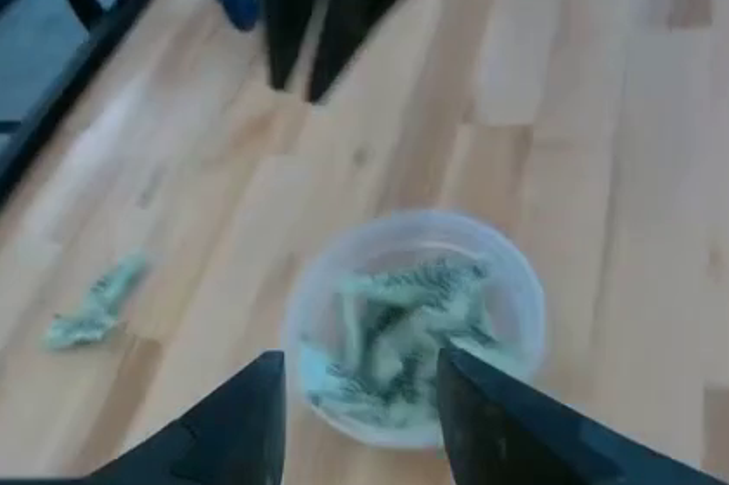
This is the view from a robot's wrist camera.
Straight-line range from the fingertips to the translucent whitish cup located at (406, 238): 15.5 cm.
